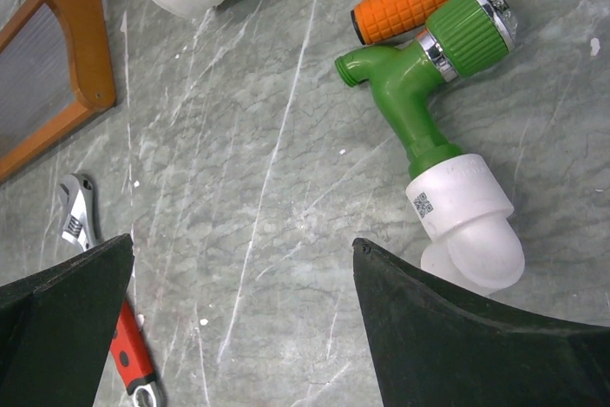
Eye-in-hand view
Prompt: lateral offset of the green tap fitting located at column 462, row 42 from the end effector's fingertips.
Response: right: 0.103 m

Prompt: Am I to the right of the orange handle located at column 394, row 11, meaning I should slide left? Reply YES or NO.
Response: NO

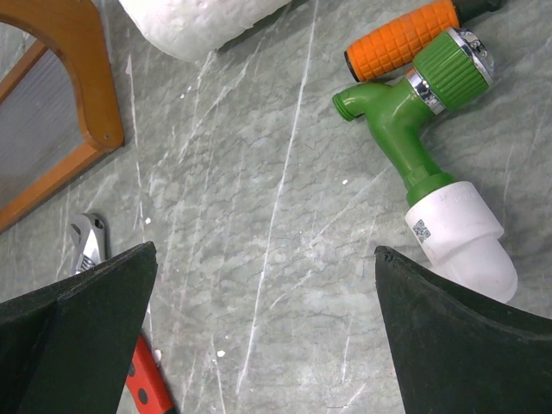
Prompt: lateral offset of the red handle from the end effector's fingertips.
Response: left: 0.109 m

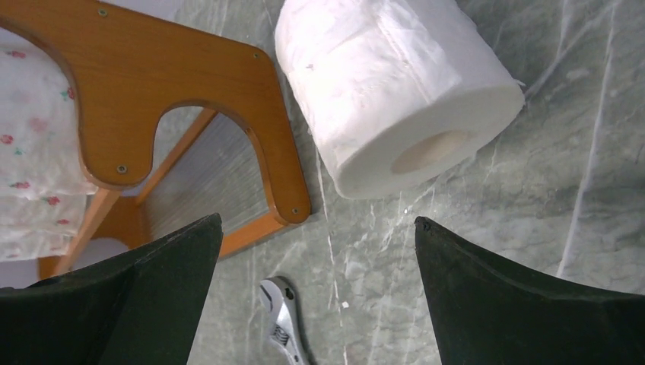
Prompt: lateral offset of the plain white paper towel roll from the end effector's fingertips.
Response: right: 0.037 m

